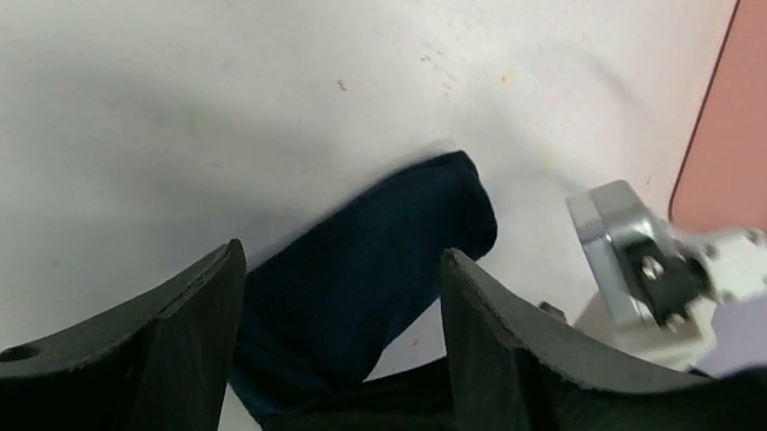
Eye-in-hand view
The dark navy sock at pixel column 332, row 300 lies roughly 0.09 meters from the fingertips.
